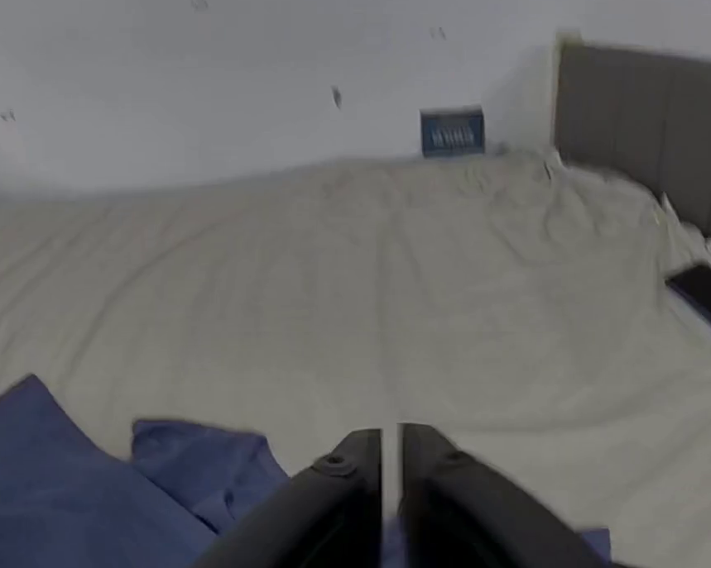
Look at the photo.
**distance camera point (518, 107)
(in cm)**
118.5 cm

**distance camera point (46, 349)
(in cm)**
54.4 cm

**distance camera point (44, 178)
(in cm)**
118.3 cm

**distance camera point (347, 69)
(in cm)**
111.3 cm

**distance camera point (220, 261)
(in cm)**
72.8 cm

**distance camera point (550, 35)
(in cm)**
108.5 cm

